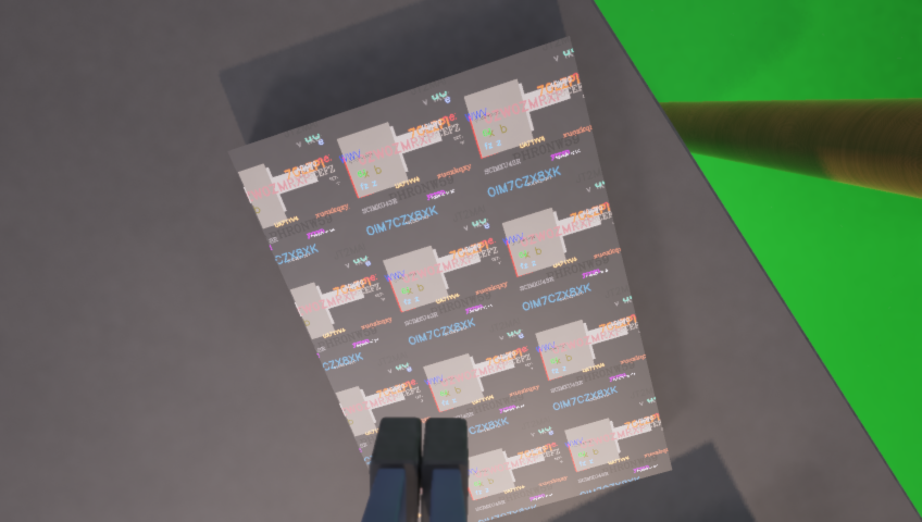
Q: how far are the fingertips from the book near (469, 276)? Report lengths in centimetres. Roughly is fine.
15 cm

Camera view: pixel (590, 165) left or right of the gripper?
Right

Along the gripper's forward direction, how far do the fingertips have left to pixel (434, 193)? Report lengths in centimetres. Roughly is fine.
15 cm

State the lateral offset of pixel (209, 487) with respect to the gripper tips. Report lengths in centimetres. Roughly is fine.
Left 15 cm

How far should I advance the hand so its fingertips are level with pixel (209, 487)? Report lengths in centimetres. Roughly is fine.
18 cm

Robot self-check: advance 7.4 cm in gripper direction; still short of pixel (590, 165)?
Yes

